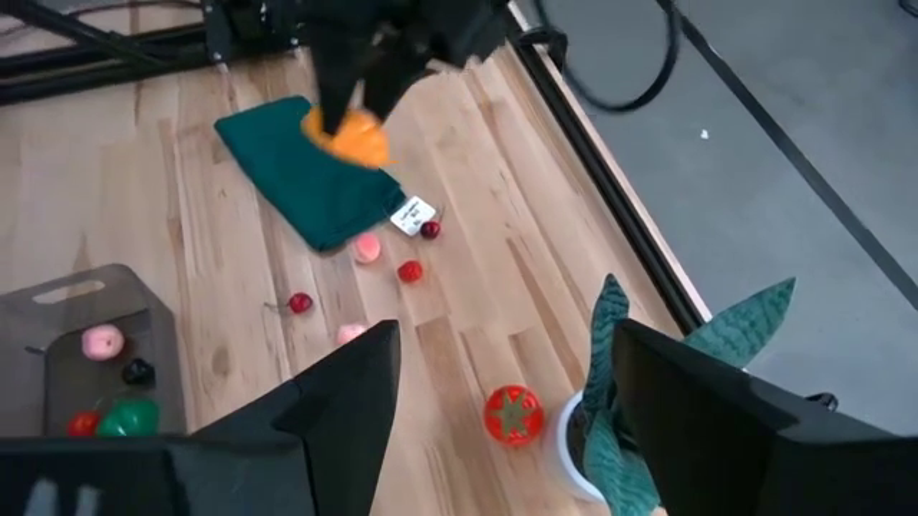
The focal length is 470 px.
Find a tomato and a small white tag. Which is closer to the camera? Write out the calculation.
Tomato: pixel (514, 414), depth ≈ 42.0 cm
Small white tag: pixel (416, 212), depth ≈ 56.2 cm
Depths: 42.0 < 56.2
Closer to the camera: tomato
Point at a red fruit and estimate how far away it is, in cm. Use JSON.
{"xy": [409, 271], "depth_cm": 51.5}
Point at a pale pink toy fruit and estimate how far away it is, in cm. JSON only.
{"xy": [103, 337], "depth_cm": 44.7}
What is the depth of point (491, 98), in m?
0.669
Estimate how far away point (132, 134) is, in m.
0.605
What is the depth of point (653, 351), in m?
0.085
